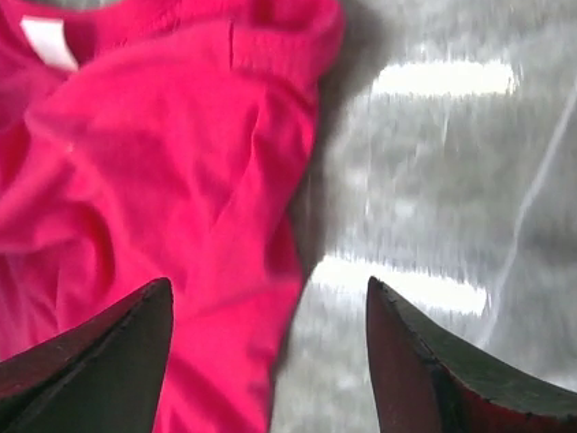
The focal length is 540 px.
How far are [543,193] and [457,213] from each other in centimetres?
2.7

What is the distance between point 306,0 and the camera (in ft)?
0.570

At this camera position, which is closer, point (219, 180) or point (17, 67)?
point (219, 180)

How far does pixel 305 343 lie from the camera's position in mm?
222

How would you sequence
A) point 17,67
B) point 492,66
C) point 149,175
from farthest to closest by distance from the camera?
point 17,67 > point 149,175 > point 492,66

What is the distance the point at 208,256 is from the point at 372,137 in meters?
0.078

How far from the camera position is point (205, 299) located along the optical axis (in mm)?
221

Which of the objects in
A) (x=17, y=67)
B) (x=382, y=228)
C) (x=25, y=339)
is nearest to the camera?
(x=382, y=228)

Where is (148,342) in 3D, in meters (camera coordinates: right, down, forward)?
(-0.032, 0.029, 0.122)

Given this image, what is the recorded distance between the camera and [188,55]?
0.191 meters

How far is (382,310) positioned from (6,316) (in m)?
0.292

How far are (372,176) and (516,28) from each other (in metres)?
0.064

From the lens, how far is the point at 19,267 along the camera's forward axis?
0.297 metres

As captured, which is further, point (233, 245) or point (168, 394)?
point (168, 394)

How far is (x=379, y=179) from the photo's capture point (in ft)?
0.616

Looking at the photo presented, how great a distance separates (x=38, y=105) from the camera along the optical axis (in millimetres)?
244

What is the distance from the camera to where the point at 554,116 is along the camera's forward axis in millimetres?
153

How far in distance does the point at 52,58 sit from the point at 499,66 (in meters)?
0.196

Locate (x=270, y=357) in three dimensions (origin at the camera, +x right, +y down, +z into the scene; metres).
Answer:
(-0.008, 0.059, 0.225)

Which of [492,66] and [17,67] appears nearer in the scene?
[492,66]

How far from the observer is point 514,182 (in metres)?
0.163

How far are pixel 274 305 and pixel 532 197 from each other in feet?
0.343

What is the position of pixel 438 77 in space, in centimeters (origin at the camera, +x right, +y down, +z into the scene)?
(4.7, -4.4, 16.9)
